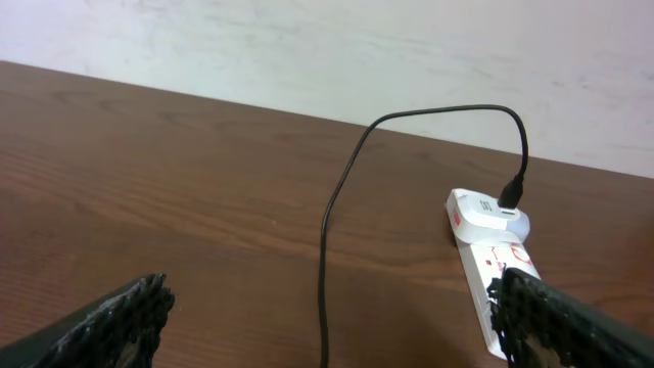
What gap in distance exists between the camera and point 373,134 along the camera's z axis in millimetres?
572

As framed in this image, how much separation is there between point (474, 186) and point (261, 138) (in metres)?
0.321

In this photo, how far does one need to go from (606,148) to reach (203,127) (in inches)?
27.12

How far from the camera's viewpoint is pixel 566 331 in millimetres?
67

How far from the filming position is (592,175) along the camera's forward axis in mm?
526

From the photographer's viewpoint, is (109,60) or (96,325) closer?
(96,325)

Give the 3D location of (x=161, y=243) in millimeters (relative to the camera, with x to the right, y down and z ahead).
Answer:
(-154, 59, 314)

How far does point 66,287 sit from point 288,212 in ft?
0.678

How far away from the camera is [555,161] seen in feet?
1.825

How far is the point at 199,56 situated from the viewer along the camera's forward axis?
1.919 ft

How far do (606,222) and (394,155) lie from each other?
0.283m

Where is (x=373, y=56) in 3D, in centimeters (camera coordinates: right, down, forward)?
(8.2, -20.8, 54.8)

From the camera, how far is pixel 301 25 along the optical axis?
53.7 cm

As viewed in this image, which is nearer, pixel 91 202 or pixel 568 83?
pixel 91 202

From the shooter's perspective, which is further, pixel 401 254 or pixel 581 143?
pixel 581 143

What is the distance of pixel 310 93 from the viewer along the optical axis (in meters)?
0.594

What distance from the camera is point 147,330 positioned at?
8.0 cm
